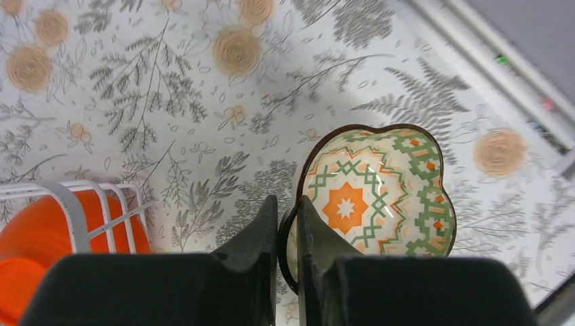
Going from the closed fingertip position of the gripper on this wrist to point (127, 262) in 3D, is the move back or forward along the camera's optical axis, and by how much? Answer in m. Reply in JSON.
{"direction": "back", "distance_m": 0.116}

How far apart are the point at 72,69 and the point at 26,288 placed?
0.576ft

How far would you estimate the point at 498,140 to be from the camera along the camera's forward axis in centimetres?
24.6

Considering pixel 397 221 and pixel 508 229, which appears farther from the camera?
pixel 508 229

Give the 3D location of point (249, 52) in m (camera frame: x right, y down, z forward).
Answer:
(-0.035, -0.095, 0.246)

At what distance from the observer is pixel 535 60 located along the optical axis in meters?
0.25

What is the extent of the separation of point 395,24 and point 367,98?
0.211 ft

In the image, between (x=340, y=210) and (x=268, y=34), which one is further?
(x=268, y=34)

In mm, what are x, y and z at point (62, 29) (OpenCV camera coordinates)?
(-196, -117, 248)

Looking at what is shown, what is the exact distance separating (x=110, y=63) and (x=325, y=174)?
8.60 inches

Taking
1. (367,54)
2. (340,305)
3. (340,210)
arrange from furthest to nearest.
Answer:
1. (367,54)
2. (340,210)
3. (340,305)

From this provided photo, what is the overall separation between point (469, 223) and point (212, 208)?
0.740 feet

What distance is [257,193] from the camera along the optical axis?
0.26 metres

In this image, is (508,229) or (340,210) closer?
(340,210)

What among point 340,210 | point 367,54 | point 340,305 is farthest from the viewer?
point 367,54

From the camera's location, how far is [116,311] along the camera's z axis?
3.0 cm

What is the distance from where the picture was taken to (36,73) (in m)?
0.25

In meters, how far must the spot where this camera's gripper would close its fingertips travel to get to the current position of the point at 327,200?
0.02

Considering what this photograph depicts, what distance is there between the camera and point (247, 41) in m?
0.24

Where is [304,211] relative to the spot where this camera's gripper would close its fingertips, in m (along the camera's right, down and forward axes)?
(0.007, 0.000, -0.031)

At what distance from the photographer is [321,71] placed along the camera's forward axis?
0.24m

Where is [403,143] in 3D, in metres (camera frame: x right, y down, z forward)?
(0.063, -0.013, 0.162)

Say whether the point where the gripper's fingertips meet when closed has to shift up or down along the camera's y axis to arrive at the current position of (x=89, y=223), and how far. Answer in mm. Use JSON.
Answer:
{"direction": "down", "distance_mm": 22}

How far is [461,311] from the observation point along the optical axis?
30mm

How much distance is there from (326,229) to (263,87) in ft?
0.58

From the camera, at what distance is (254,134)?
25.2 cm

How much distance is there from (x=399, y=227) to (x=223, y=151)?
0.519 feet
